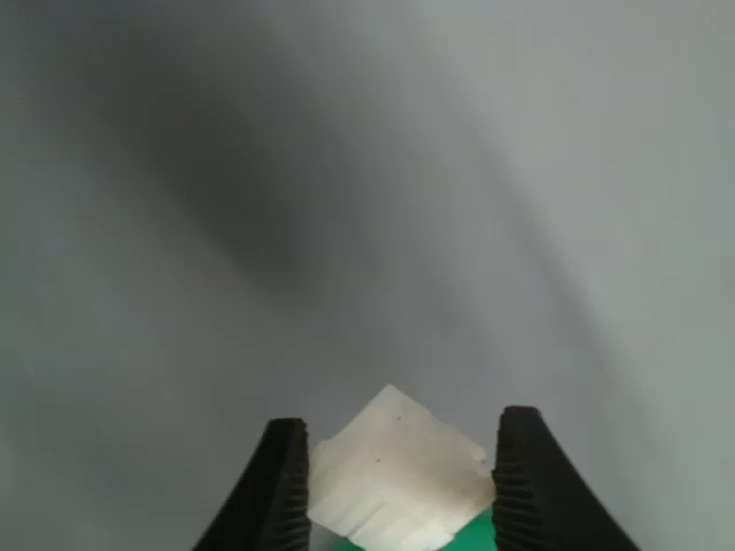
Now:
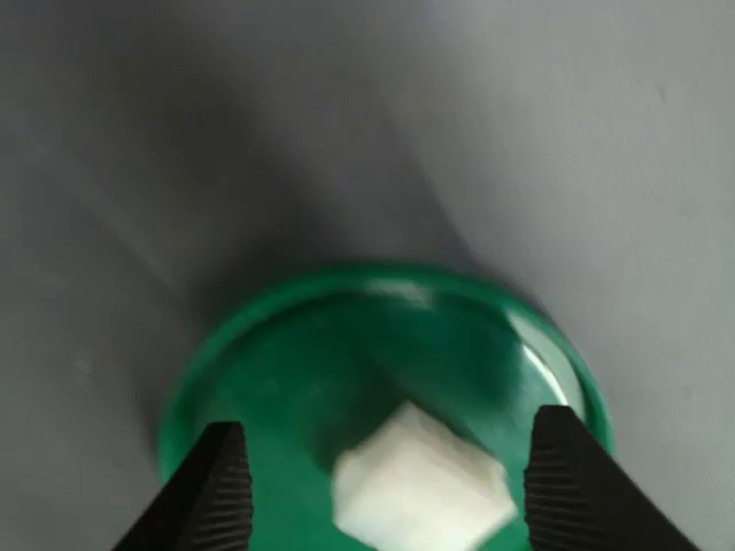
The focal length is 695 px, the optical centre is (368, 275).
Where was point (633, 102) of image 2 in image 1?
[610, 444]
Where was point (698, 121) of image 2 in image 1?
[648, 452]
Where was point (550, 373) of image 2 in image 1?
out of view
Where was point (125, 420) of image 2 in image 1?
out of view
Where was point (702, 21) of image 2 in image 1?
[646, 406]
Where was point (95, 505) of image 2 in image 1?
out of view
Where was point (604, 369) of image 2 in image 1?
out of view
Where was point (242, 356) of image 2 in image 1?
out of view
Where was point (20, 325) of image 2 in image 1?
out of view
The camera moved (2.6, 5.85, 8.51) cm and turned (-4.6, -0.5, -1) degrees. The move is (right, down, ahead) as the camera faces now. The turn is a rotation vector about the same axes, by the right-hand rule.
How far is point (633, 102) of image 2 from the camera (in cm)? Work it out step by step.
Match in image 1: (610, 444)
Lens distortion: small
Without the rotation = (610, 444) rotated by (4.6, 0.5, 1) degrees = (610, 390)
Disparity in y = 390 - 102 = 288 px
Pixels from centre = 390 - 275 = 115 px
Depth = (focal length * move down - pixels from centre * move ahead) / disparity = (695 * 5.85 - 115 * 8.51) / 288 = (4065.75 - 978.65) / 288 = 3087.1 / 288 = 10.7 cm
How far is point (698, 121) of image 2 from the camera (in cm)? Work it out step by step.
Match in image 1: (648, 452)
Lens distortion: small
Without the rotation = (648, 452) rotated by (4.6, 0.5, 1) degrees = (648, 399)
Disparity in y = 399 - 121 = 278 px
Pixels from centre = 399 - 275 = 124 px
Depth = (focal length * move down - pixels from centre * move ahead) / disparity = (695 * 5.85 - 124 * 8.51) / 278 = (4065.75 - 1055.24) / 278 = 3010.51 / 278 = 10.8 cm
